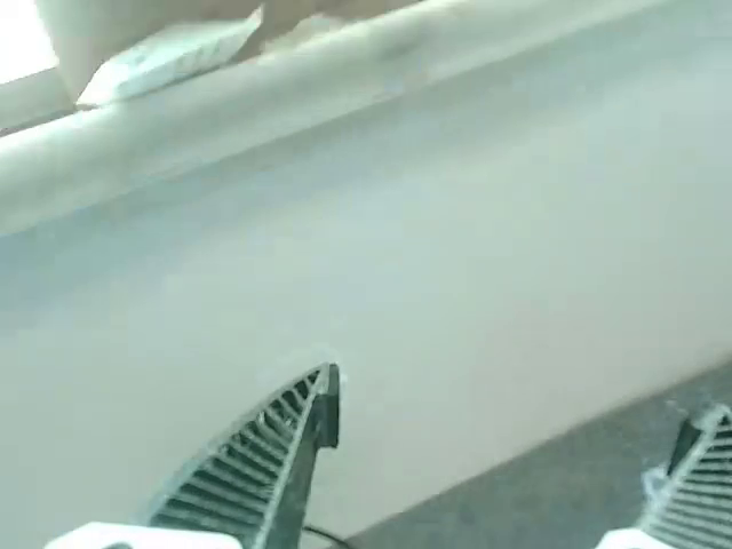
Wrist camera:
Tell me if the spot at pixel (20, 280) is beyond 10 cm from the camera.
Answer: yes
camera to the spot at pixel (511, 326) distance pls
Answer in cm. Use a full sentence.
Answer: In this image, the depth of the spot at pixel (511, 326) is roughly 30.9 cm.
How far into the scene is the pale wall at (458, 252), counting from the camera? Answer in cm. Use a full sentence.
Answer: The z-distance from the camera to the pale wall at (458, 252) is 27.5 cm.
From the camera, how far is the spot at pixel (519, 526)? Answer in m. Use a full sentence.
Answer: Looking through the camera, the spot at pixel (519, 526) is about 0.297 m away.
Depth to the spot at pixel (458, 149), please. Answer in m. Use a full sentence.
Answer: In camera coordinates, the spot at pixel (458, 149) has a depth of 0.249 m.
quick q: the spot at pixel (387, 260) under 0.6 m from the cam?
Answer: yes
